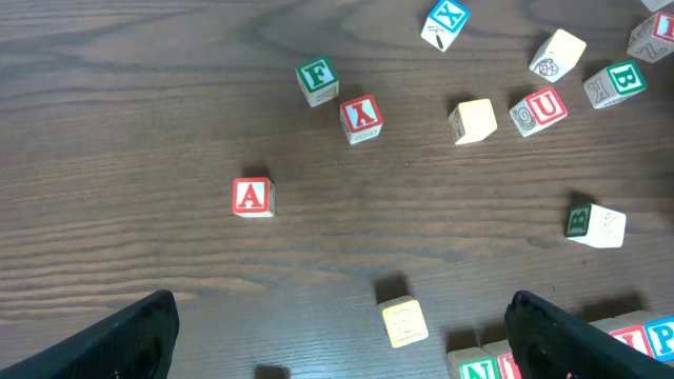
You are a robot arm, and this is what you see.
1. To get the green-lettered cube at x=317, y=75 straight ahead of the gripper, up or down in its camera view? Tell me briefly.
That's a move up.
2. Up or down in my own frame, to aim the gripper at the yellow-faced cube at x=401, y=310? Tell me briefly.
Move down.
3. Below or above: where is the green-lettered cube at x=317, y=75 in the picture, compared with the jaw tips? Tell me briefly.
In the picture, the green-lettered cube at x=317, y=75 is above the jaw tips.
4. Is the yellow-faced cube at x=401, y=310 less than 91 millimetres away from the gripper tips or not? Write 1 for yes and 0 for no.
0
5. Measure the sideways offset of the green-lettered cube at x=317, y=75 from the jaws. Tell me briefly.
About 20 millimetres left.
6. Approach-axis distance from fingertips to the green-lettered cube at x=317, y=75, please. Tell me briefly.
About 255 millimetres.
